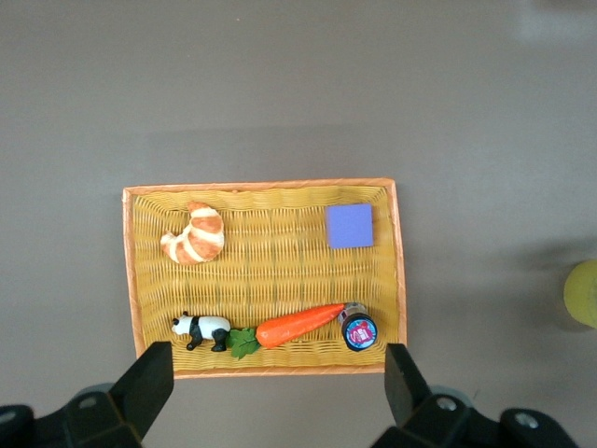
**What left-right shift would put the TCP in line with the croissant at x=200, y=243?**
It comes to 13.8 cm left.

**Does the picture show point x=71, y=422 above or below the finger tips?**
In the picture, point x=71, y=422 is below the finger tips.

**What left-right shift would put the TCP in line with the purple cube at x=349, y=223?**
It comes to 7.8 cm right.

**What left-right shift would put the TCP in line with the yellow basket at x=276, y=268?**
It comes to 3.0 cm left.

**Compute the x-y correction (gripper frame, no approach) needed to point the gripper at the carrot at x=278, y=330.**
The in-plane displacement from the gripper axis to the carrot at x=278, y=330 amounts to 2.5 cm left and 12.7 cm down.

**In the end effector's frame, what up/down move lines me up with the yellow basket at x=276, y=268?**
Move the gripper 3.8 cm down.

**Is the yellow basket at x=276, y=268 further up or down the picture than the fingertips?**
In the picture, the yellow basket at x=276, y=268 appears further up.

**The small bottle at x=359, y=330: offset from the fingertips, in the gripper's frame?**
It's 8.9 cm right, 10.7 cm down and 32.2 cm forward.

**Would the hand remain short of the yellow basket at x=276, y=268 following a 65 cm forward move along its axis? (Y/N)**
N.

